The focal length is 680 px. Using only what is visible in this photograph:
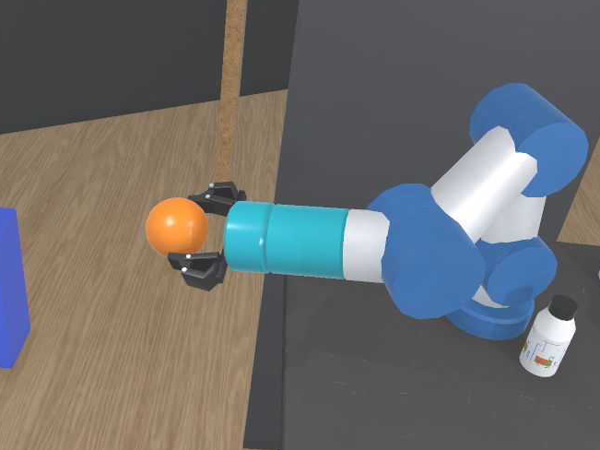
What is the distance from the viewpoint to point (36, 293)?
2143mm

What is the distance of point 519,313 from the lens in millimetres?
838

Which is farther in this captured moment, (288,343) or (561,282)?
(561,282)

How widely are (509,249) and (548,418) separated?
193 millimetres

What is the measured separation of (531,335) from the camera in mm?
793

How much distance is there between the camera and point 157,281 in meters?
2.263

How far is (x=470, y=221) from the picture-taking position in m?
0.643

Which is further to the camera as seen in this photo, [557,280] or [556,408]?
[557,280]

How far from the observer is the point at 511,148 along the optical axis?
0.687 meters

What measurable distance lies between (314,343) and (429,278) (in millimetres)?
233

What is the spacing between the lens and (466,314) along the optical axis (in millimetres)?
833

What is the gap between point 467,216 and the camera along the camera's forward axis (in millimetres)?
642

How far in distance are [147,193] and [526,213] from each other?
212.4cm

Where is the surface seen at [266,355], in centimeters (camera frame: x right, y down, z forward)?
(-7.7, 30.2, 157.3)

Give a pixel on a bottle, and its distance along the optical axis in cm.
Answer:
[549,337], 76.8 cm

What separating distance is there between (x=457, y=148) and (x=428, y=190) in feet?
2.107

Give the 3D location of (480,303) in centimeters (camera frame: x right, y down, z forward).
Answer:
(22.8, 9.9, 84.4)
